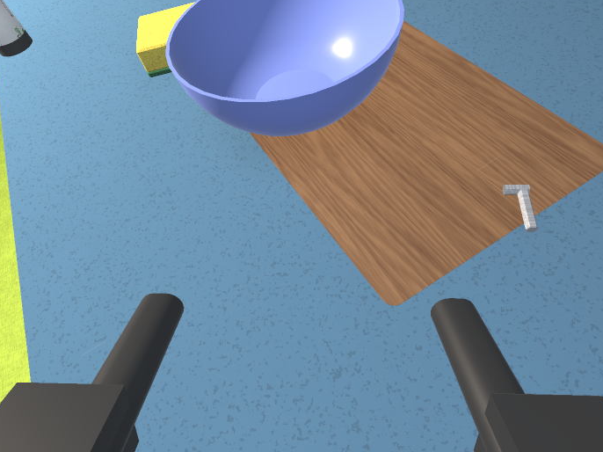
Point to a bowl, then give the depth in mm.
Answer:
(285, 54), 408 mm

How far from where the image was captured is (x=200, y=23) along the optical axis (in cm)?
36.8

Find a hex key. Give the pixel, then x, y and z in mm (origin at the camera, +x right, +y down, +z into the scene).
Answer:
[524,204], at (153, -15, 279)

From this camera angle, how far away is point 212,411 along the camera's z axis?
0.789 feet

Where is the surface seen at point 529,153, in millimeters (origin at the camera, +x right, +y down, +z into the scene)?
(173, -55, 310)

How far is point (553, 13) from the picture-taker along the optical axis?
1.306 ft

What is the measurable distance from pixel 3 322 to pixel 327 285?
4.956 feet

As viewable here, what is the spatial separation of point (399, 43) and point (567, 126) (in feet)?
0.578

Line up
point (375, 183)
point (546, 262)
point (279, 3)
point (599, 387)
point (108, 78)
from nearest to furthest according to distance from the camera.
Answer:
point (599, 387) → point (546, 262) → point (375, 183) → point (279, 3) → point (108, 78)

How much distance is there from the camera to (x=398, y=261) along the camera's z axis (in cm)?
27.6

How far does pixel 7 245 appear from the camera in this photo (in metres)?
1.540

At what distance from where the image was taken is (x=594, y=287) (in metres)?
0.248

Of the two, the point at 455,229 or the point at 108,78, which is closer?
the point at 455,229

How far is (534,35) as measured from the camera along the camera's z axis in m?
0.384

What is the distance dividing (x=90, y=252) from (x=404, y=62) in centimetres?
32.8

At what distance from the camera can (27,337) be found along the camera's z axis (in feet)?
0.940

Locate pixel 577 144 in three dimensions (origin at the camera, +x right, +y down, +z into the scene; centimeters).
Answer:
(20.8, -6.1, 30.8)

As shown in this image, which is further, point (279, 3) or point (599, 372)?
point (279, 3)

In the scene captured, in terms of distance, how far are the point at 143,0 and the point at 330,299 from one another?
503 millimetres
